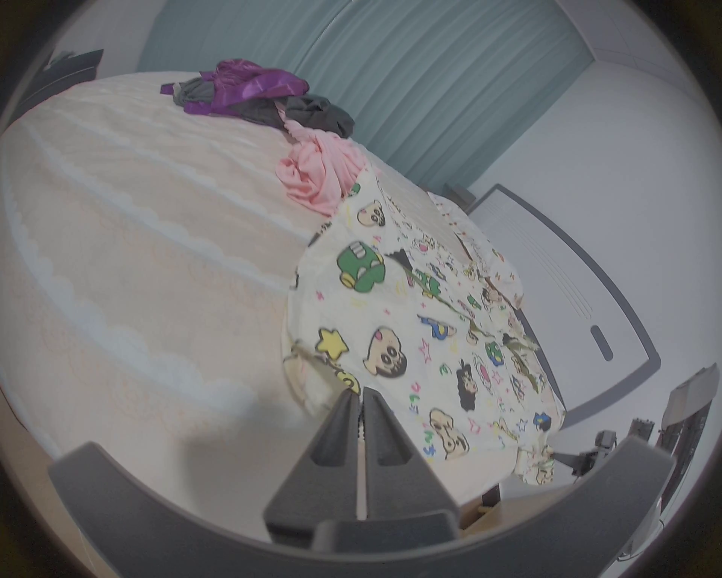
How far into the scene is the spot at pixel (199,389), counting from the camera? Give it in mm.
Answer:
The spot at pixel (199,389) is at a depth of 67 mm.
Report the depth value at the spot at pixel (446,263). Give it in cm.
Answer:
The range from the camera to the spot at pixel (446,263) is 41.2 cm.
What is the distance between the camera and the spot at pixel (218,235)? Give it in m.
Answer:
In camera coordinates, the spot at pixel (218,235) has a depth of 0.122 m.
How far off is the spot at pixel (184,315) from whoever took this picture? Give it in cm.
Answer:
The z-distance from the camera to the spot at pixel (184,315) is 8.0 cm.
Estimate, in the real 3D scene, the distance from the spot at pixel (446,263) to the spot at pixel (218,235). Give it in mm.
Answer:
Measured point to point, the spot at pixel (446,263) and the spot at pixel (218,235) are 415 mm apart.
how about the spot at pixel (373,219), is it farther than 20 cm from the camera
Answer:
yes
